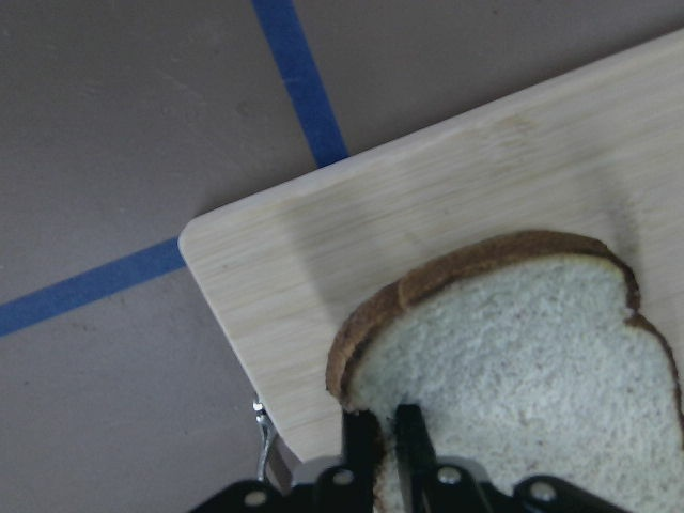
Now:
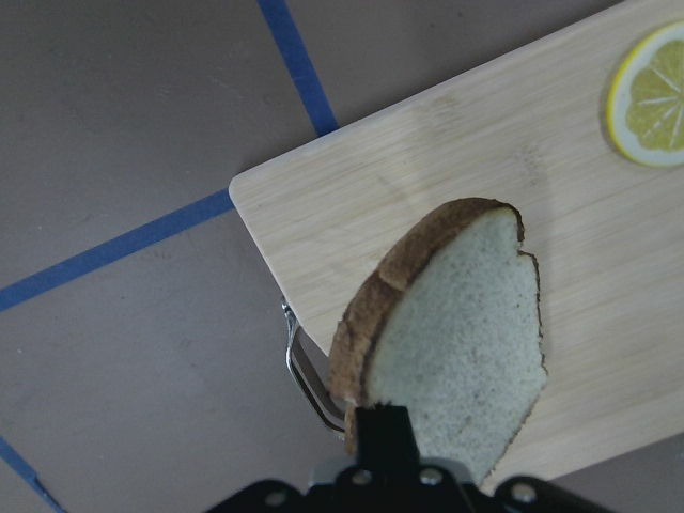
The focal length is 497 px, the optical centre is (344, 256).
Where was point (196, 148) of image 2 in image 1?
[135, 175]
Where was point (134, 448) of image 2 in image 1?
out of view
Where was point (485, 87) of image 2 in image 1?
[576, 105]
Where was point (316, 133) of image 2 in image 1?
[316, 162]
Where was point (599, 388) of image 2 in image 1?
out of view
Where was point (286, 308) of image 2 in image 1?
[261, 411]
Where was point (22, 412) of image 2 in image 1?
out of view
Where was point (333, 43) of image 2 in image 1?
[348, 29]
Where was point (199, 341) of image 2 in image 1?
[136, 444]
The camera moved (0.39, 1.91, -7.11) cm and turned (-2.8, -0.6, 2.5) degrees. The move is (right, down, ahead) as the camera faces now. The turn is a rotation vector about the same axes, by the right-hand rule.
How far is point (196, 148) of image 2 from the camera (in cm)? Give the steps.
Same point in image 1: (135, 175)
Lens distortion: small
With the camera's turn undone = (135, 175) rotated by (2.8, 0.6, -2.5) degrees = (135, 159)
Shift in x = 135 - 196 = -61 px
Pixels from centre = 135 - 344 = -209 px
Depth = (focal length × move right - pixels from centre × move ahead) / shift = (497 × 0.39 - (-209) × (-7.11)) / (-61) = (193.83 - 1485.99) / (-61) = -1292.16 / (-61) = 21.2 cm
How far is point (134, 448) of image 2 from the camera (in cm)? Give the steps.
Same point in image 1: out of view, so can't triangulate
Depth ≈ 28.1 cm
